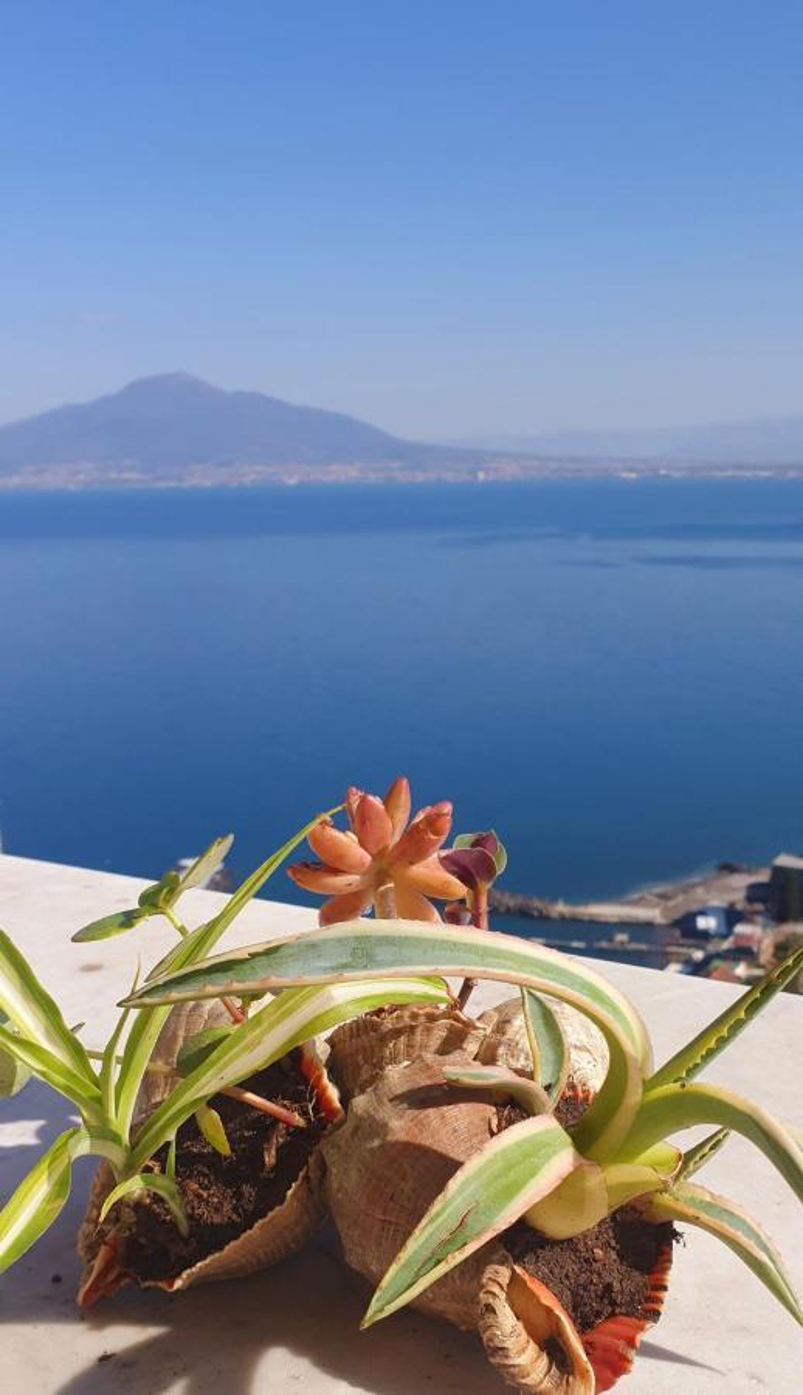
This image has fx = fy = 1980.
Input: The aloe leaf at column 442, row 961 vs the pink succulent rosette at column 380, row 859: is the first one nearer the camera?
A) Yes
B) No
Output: A)
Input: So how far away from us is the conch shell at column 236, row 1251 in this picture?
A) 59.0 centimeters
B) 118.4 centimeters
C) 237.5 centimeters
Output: A)
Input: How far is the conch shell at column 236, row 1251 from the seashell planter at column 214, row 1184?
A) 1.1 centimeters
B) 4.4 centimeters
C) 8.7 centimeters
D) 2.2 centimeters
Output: D)
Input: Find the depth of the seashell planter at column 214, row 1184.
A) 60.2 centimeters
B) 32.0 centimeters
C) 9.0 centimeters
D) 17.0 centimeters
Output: A)
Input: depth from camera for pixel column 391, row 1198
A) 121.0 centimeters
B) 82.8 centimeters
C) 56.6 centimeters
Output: C)
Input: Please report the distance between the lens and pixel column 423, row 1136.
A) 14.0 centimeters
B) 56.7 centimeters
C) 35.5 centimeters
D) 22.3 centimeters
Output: B)
